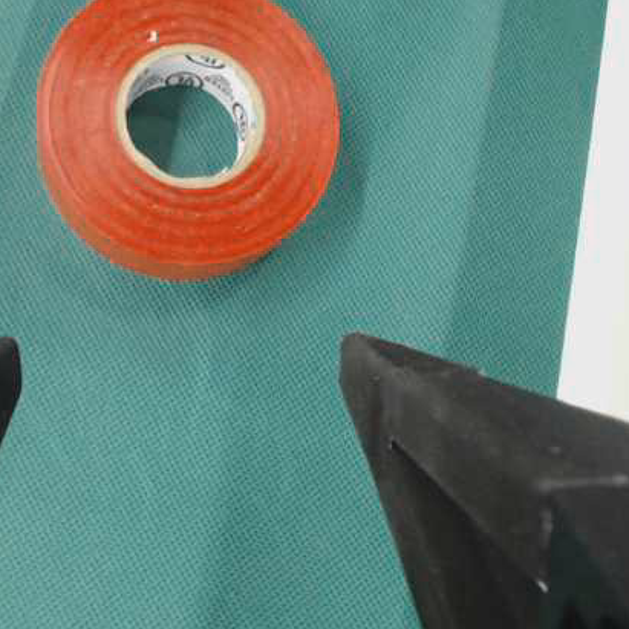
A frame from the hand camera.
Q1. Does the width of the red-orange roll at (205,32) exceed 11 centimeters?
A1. no

